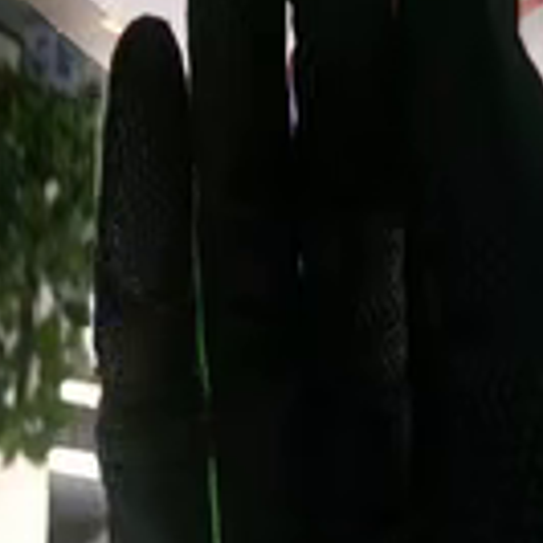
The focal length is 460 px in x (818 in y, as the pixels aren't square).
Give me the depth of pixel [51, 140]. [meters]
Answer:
I'd say 2.569 meters.
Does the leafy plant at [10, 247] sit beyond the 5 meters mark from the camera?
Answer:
no
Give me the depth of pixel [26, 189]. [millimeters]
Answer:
That's 2552 millimeters.
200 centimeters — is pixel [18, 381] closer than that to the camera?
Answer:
no
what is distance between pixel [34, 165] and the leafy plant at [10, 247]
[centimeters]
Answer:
Somewhere around 27.0 centimeters.
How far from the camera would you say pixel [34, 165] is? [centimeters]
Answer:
256.8 centimeters.
